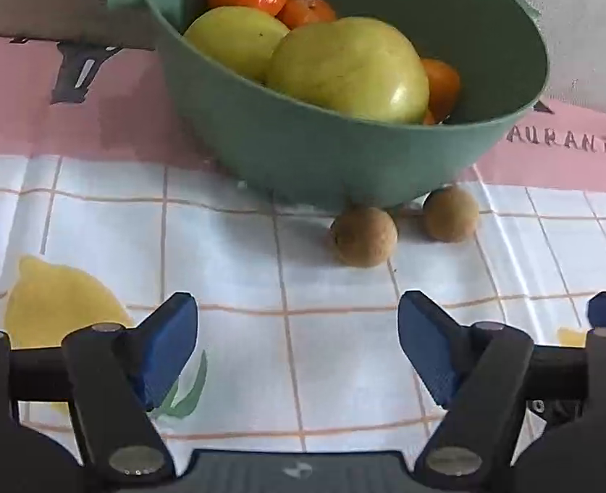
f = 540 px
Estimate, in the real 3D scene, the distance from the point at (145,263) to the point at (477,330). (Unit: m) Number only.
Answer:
0.142
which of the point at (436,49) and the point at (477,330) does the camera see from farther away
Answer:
point at (436,49)
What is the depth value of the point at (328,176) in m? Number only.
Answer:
0.204
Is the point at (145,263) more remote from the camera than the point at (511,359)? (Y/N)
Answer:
Y
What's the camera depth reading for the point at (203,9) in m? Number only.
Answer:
0.273
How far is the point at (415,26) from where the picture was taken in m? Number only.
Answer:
0.307
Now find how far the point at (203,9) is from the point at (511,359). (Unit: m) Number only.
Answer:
0.254
